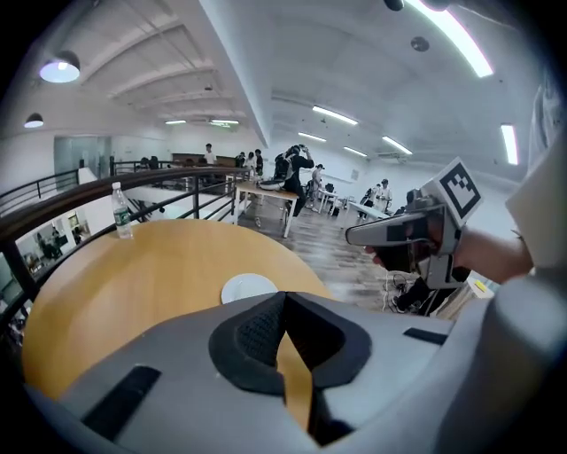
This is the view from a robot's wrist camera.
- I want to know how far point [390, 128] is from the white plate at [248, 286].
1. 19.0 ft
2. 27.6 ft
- 1. 19.0 ft
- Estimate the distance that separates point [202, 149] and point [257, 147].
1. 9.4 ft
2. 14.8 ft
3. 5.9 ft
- 1. 9.4 ft
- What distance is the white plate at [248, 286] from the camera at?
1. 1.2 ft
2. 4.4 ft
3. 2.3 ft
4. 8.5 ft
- 1. 1.2 ft
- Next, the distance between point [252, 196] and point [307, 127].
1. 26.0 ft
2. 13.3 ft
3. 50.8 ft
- 2. 13.3 ft
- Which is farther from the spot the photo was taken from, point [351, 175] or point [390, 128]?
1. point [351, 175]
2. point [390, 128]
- 1. point [351, 175]
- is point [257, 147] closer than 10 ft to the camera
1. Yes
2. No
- 2. No
